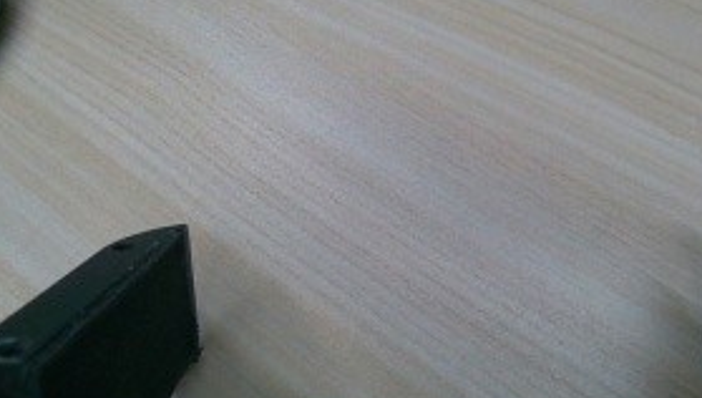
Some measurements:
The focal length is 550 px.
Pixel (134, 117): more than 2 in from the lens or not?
Yes

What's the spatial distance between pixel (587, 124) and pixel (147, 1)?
11 cm

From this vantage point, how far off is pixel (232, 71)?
13 cm

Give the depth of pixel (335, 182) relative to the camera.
11 cm

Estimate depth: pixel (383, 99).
12 cm

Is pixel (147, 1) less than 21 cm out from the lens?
Yes

